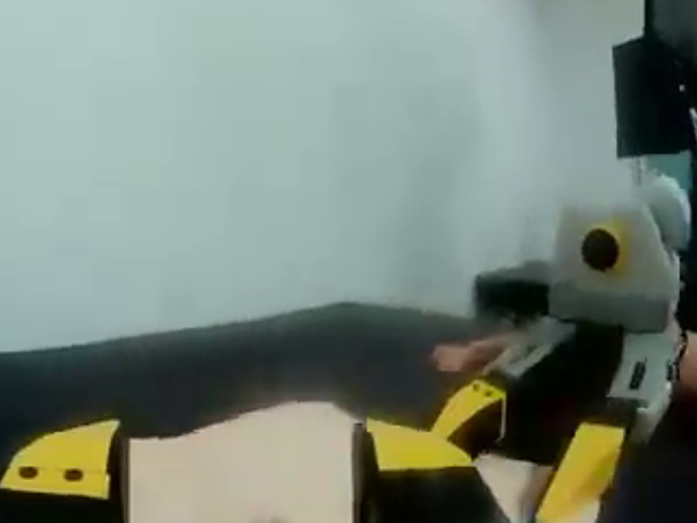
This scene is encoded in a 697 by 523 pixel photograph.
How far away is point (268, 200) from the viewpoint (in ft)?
2.064

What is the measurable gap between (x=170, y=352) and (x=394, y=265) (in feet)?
1.775

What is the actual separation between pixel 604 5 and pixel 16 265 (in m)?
1.365

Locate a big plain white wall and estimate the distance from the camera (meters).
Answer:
(31, 50), 0.336 meters

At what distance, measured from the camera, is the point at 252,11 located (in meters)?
0.557

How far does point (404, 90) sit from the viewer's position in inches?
33.25

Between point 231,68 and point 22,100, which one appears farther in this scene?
point 231,68

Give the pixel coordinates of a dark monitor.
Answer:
[693,29]

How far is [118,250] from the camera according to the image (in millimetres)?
456

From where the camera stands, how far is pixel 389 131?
0.823m

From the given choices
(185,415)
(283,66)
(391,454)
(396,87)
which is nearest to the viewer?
(391,454)

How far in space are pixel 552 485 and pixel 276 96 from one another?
593 millimetres

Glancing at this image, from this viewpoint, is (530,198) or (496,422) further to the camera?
(530,198)

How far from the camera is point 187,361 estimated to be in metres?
0.421

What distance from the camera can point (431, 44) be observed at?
2.943 ft

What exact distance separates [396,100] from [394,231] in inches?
9.66

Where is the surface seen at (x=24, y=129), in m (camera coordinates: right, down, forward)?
(-0.305, -0.126, 0.348)

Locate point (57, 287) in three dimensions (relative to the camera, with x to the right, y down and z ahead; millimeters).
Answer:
(-292, 32, 400)

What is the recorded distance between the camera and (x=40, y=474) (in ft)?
0.221
